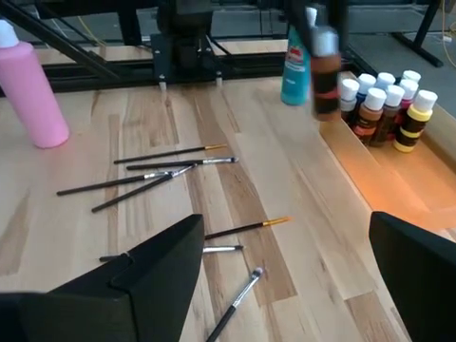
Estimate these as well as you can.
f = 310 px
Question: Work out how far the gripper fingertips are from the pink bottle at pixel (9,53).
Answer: 41.4 cm.

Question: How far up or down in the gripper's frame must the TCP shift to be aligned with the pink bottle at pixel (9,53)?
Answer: Up: 5.8 cm.

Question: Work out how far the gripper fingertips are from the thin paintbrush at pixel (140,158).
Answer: 38.0 cm.

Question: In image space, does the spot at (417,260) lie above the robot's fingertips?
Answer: No.

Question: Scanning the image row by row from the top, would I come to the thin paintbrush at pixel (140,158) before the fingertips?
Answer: Yes.

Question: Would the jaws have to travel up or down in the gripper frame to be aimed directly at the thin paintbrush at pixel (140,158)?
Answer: Down.

